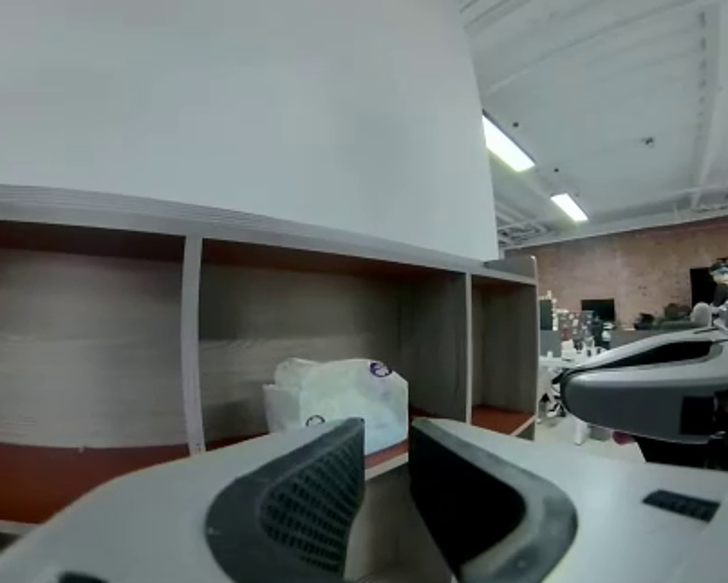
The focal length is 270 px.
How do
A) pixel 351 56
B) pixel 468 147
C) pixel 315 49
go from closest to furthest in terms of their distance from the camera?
pixel 315 49 < pixel 351 56 < pixel 468 147

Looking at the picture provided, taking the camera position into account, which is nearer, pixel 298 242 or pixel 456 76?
pixel 298 242

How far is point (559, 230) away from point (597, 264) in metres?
0.92

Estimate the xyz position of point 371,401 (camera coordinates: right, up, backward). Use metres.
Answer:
(0.007, -0.117, -0.278)

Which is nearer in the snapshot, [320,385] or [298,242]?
[298,242]

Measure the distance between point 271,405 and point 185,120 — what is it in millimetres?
344

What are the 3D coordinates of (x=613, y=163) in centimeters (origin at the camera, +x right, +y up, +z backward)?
(289.3, 151.7, -229.1)

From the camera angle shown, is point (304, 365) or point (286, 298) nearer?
point (304, 365)

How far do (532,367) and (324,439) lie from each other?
53.0 cm

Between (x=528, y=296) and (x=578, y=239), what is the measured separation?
5.08 meters

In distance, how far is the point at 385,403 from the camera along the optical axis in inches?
11.20

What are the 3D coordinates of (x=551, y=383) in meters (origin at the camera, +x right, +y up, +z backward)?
(1.936, -0.972, -2.395)

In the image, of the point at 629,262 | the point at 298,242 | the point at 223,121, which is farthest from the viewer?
the point at 629,262

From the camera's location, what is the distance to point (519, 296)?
50.5cm

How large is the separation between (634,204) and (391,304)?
523.4 centimetres

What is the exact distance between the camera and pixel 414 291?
417 mm

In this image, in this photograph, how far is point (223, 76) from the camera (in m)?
0.29

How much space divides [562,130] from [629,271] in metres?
3.07

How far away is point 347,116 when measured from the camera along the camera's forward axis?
0.40 meters

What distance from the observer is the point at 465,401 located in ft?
1.07

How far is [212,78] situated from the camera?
0.28 m

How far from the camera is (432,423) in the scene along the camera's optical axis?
0.10m

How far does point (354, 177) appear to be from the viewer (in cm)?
40.6
